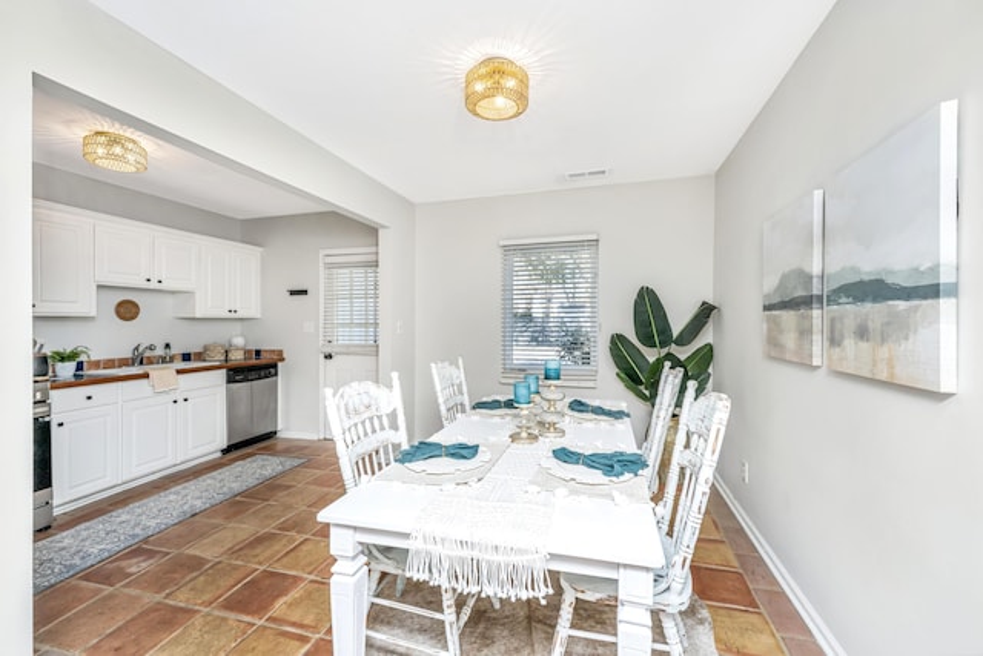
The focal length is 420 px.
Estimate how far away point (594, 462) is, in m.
1.614
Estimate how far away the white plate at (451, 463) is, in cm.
163.6
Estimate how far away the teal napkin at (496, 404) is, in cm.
269.7
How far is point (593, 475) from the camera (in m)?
1.529
